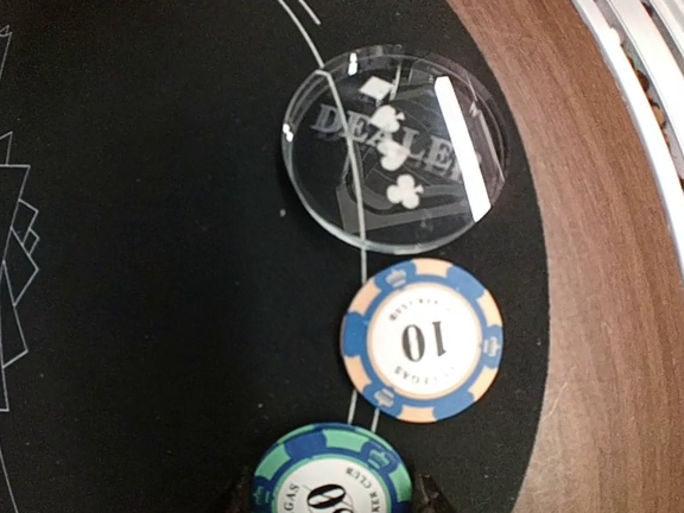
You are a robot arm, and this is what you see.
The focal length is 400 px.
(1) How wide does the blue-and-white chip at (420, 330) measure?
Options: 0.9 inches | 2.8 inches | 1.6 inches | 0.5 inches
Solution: 1.6 inches
